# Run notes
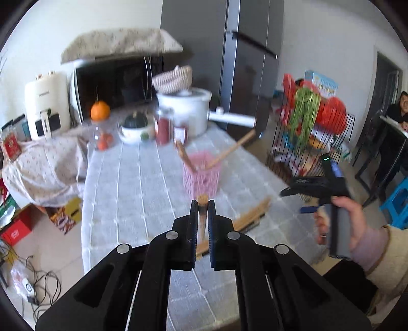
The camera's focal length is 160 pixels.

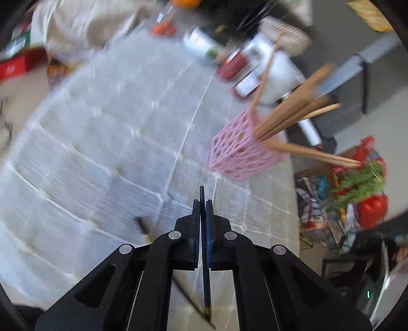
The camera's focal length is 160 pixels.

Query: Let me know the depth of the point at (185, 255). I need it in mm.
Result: 67 mm
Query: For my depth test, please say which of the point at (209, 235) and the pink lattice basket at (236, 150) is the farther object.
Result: The pink lattice basket at (236, 150)
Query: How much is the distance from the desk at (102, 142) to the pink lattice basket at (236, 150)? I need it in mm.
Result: 185 mm
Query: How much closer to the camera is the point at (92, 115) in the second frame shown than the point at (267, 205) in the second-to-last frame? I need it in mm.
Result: 218 mm
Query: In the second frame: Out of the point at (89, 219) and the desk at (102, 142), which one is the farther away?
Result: The desk at (102, 142)
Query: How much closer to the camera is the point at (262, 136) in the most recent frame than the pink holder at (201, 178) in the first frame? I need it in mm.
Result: 187 mm
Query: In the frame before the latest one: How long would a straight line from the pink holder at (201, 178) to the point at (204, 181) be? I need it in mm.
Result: 14 mm
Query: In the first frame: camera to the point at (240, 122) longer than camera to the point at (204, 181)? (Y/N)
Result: Y
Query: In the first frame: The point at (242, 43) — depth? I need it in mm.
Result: 598 mm
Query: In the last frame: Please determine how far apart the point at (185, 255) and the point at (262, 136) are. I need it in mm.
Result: 151 mm
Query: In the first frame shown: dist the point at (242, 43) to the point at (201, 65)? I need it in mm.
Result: 264 mm
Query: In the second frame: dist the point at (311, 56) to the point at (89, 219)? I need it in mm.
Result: 903 mm
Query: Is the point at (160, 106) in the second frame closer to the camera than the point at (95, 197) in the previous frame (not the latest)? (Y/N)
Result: Y
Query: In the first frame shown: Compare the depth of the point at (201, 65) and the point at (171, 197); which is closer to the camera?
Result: The point at (171, 197)
